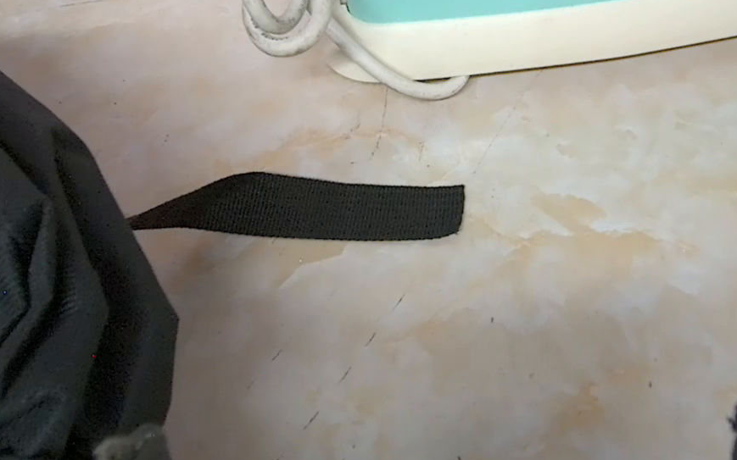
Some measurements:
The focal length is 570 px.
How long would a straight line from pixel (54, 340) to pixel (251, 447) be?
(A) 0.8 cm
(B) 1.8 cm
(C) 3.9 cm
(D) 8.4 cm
(D)
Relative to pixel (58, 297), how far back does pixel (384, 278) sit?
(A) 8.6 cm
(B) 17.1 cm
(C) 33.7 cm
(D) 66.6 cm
(A)
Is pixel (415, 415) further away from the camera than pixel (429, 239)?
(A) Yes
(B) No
(B)
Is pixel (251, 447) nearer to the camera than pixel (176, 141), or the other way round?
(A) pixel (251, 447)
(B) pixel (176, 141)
(A)
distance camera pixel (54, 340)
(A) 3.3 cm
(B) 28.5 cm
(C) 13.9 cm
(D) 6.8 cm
(C)
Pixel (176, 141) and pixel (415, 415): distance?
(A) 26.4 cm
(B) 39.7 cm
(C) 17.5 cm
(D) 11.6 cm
(C)
